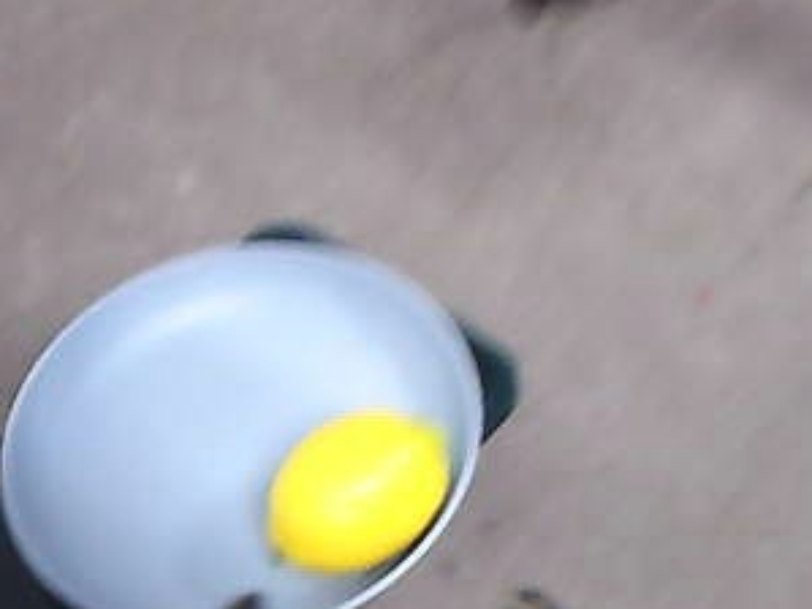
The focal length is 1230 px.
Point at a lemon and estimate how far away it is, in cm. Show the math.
Position in the image: (359, 490)
Endpoints: (270, 493), (446, 493)
Span in the image = 446 − 270 = 176 px
Real span ≈ 7.0 cm
Distance = focal length × real span ÷ span in the image = 1230 × 7.0 ÷ 176 = 48.9 cm
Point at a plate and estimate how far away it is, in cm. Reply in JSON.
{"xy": [153, 439], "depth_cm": 55.8}
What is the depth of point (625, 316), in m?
0.588
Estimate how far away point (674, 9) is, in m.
0.724
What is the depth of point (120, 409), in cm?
56.7
